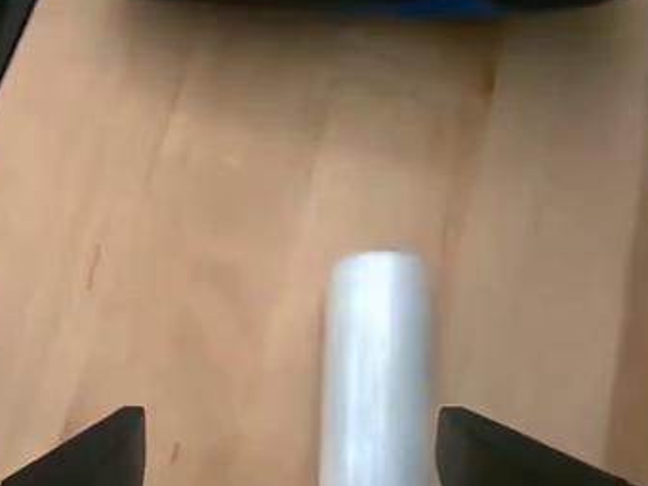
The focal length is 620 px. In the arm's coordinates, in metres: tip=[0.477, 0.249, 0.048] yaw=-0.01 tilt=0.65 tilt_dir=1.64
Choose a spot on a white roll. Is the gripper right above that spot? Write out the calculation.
White roll: pixel (376, 414)
Spot straight below the gripper: (297, 451)
Offset right in the image ≈ 0.018 m
Offset up in the image ≈ 0.007 m
Image right, in the arm's axes = (cos(yaw), sin(yaw)) = (cos(-0.01), sin(-0.01)) = (1.000, -0.010)
Image up, in the arm's axes = (-sin(yaw), cos(yaw)) = (0.010, 1.000)
Move = offset right × image right + offset up × image up = 0.018 × (1.000, -0.010) + 0.007 × (0.010, 1.000) = (0.018, 0.007) m
New position = tip + move = (0.477, 0.249) + (0.018, 0.007) = (0.495, 0.256) m
Length of the move = √(0.018² + 0.007²) = 0.019 m
Lined up (within 0.02 m)? 0.019 < 0.02, so yes
